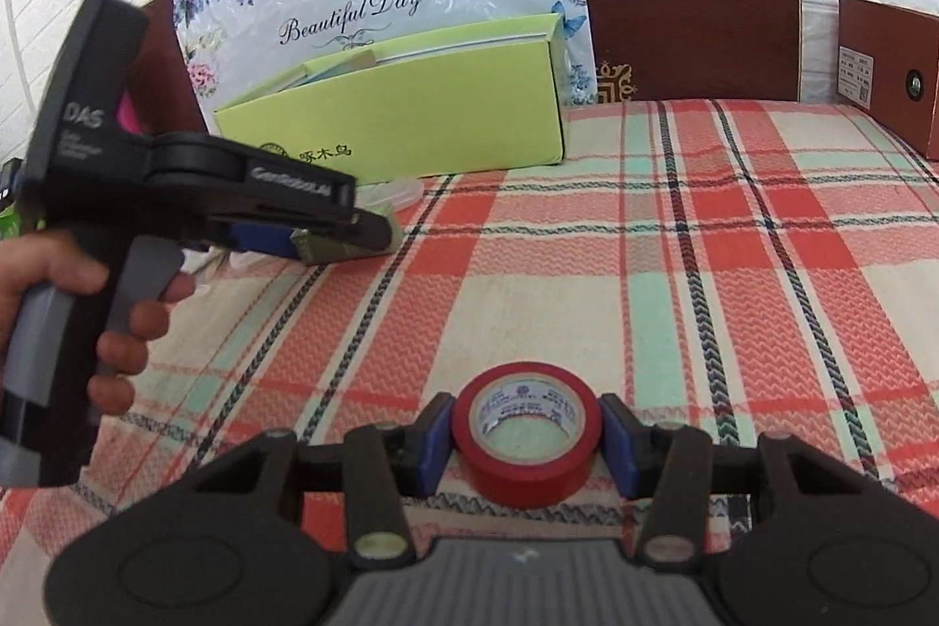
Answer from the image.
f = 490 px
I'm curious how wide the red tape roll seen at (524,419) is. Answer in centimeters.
I'd estimate 3.9 centimeters.

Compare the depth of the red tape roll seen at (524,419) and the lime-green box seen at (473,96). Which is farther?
Probably the lime-green box.

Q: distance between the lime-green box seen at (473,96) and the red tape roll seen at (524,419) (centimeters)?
~23.2 centimeters

